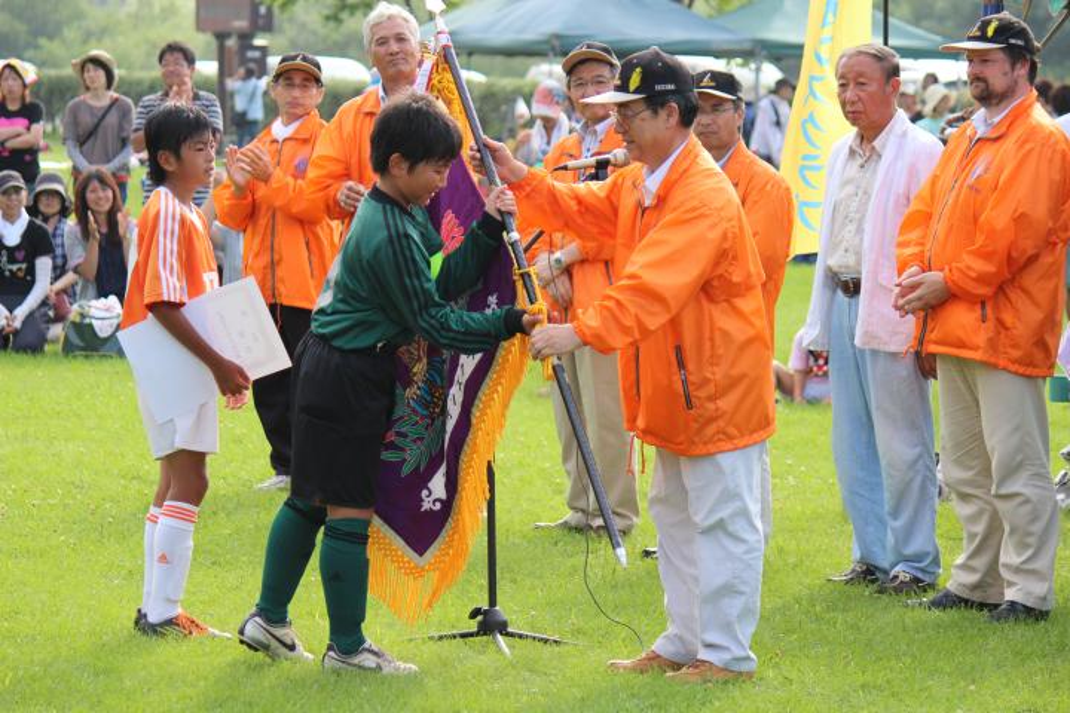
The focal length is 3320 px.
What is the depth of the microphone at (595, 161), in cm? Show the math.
Edges: (552, 169), (629, 155)
Real size parallel to the image plane ≈ 29.3 cm
Size in the image = sqrt((629 - 552)^2 + (169 - 155)^2) = 78 px
Depth = focal length * real size / size in the image = 3320 * 29.3 / 78 = 1247.1 cm
